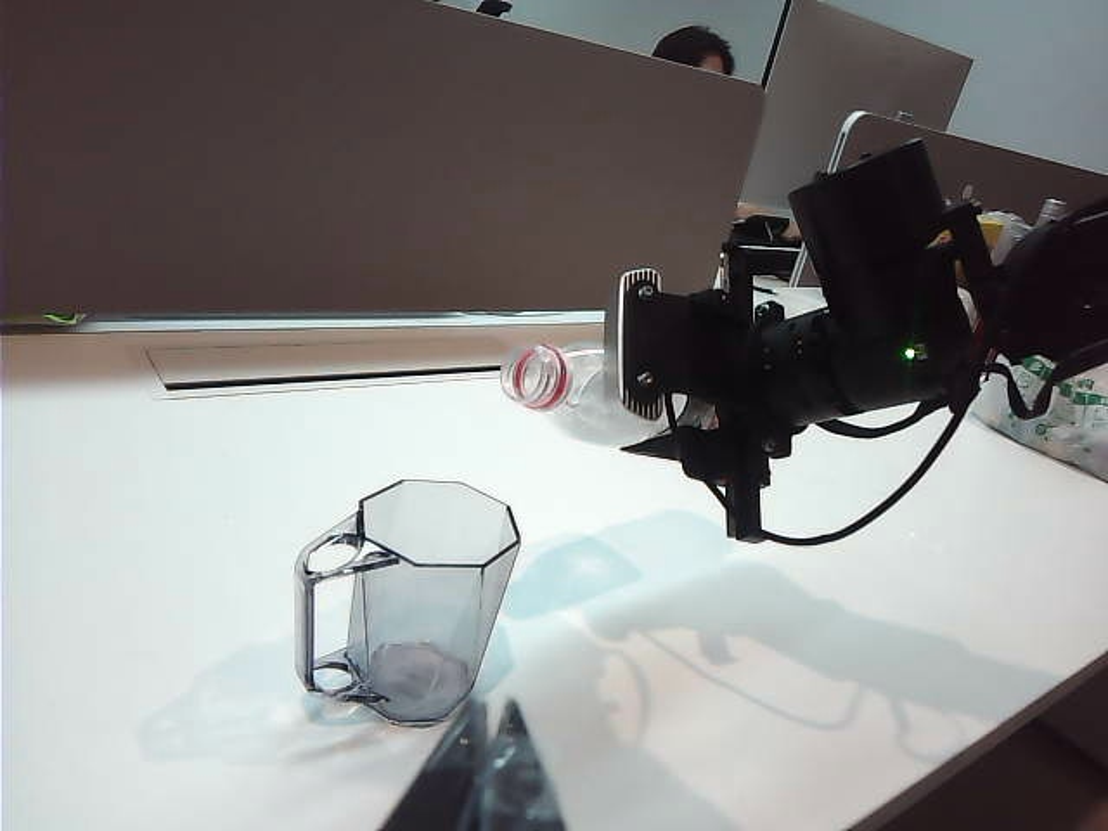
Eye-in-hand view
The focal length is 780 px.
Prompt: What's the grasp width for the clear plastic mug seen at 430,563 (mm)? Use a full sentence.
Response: In reality, the clear plastic mug seen at 430,563 is 101 millimeters wide.

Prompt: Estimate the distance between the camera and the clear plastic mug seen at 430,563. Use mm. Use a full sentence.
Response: The camera is separated from the clear plastic mug seen at 430,563 by 362 millimeters.

